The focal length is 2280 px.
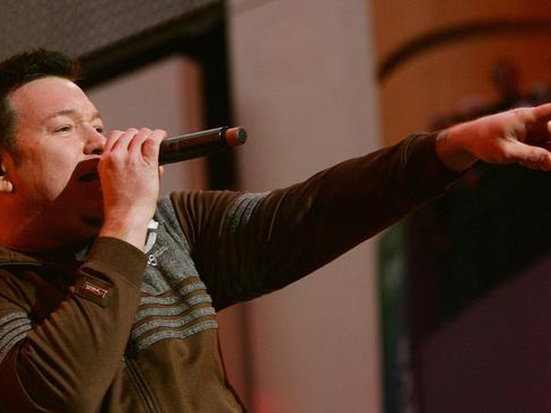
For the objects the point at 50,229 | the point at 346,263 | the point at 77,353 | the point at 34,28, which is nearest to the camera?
the point at 77,353

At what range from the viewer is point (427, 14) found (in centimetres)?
805

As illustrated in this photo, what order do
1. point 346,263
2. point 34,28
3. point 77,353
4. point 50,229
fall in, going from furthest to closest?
1. point 346,263
2. point 34,28
3. point 50,229
4. point 77,353

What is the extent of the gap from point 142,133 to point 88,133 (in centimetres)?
18

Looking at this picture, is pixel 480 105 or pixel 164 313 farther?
pixel 480 105

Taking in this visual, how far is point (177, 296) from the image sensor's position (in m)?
3.01

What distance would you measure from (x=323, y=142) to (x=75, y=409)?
17.5ft

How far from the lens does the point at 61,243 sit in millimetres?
3167

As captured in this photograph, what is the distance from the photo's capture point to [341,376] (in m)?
7.36

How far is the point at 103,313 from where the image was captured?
8.80 feet

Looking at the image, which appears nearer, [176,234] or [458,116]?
[176,234]

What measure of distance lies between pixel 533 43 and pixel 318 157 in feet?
2.82

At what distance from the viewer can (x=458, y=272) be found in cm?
582

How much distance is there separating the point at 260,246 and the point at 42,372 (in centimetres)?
58

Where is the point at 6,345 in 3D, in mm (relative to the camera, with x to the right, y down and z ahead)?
(-328, 170, 2772)

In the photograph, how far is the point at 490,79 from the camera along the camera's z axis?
7528mm

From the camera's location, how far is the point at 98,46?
21.8 feet

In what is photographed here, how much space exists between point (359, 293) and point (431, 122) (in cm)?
63

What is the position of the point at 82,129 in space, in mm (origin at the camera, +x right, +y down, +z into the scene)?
(-273, -110, 3220)

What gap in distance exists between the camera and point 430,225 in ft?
19.8

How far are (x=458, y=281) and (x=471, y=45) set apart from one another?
2.07m

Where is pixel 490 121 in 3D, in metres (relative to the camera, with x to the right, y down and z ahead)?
(0.25, -0.10, 2.68)

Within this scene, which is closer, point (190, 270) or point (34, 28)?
point (190, 270)
